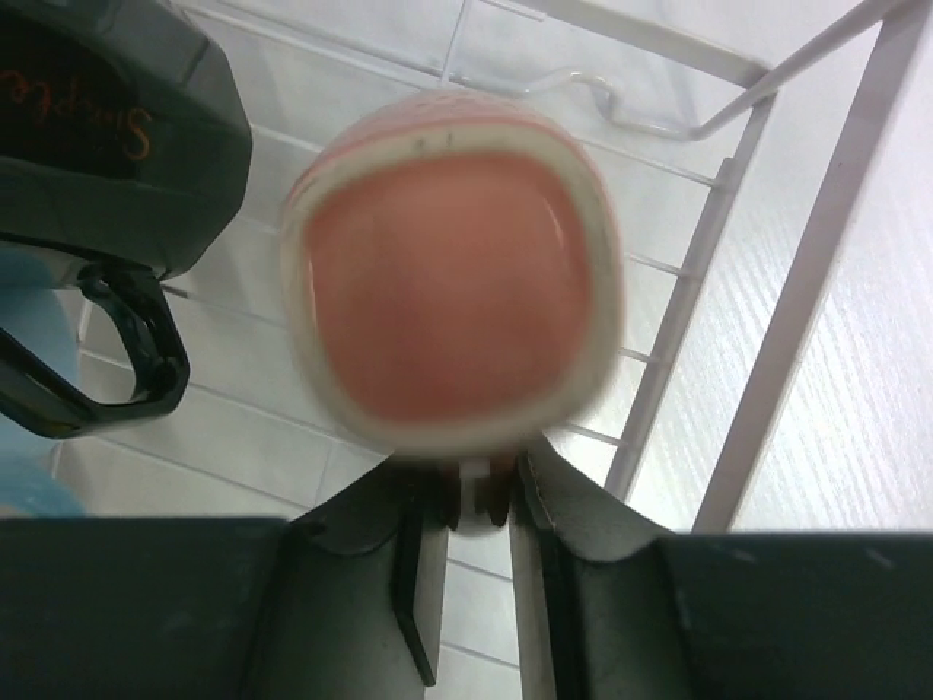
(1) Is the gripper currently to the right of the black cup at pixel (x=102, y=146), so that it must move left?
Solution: yep
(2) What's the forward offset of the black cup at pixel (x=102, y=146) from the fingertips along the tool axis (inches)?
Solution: 0.7 inches.
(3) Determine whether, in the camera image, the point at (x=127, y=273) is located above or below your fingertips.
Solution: Above.
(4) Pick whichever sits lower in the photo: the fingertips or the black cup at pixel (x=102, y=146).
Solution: The fingertips.
